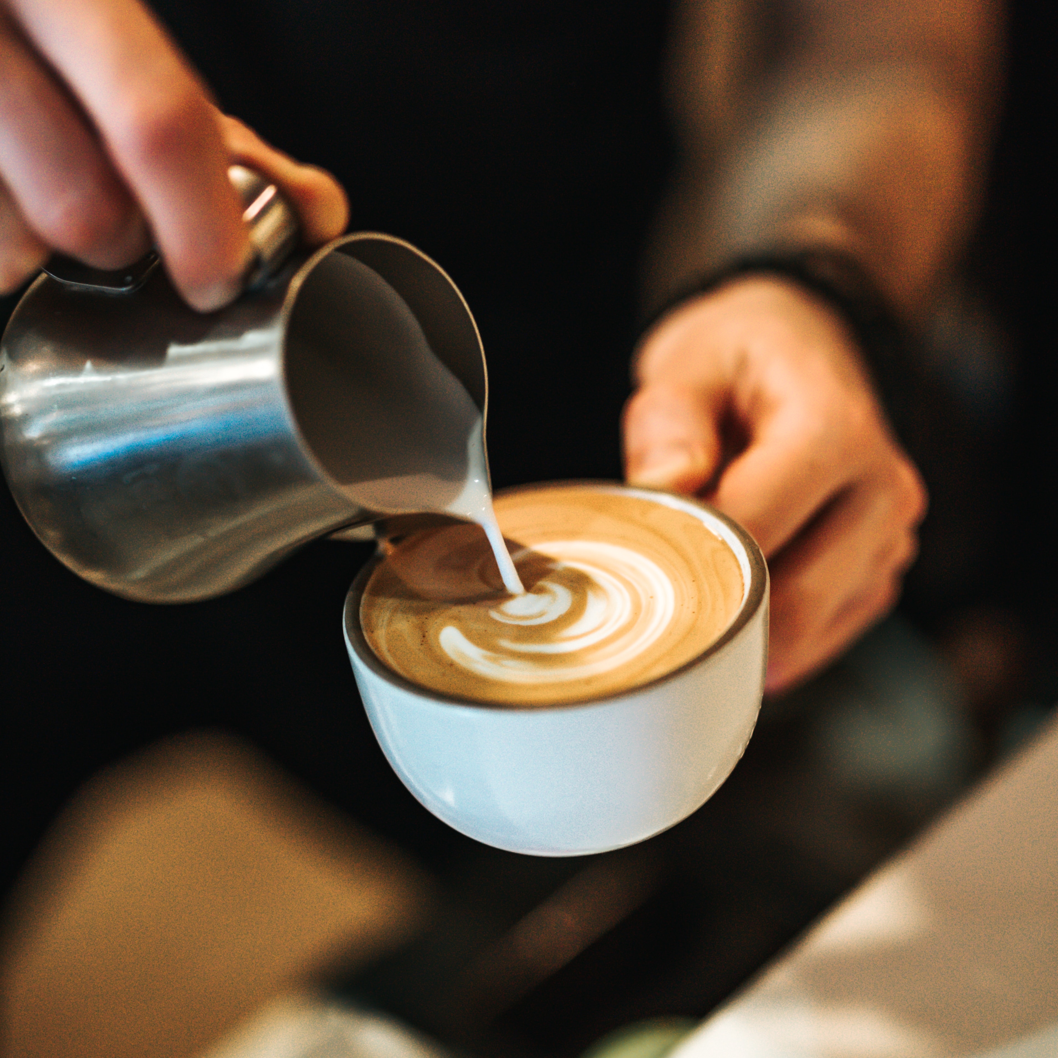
Tell me how far into the scene the white ceramic cup near (585, 741) sits, measured from the camera. Report lengths in cm. Roughly is fine. Number only. Answer: 32
Tell me how far into the scene the spot at pixel (432, 437) sits, measured from the camera. Report lengths in cm. Roughly is fine. Number only. Answer: 39
Tell me how far into the scene the spot at pixel (641, 750) sits, measured from the camera. Report lengths in cm. Roughly is fine. Number only. Answer: 33
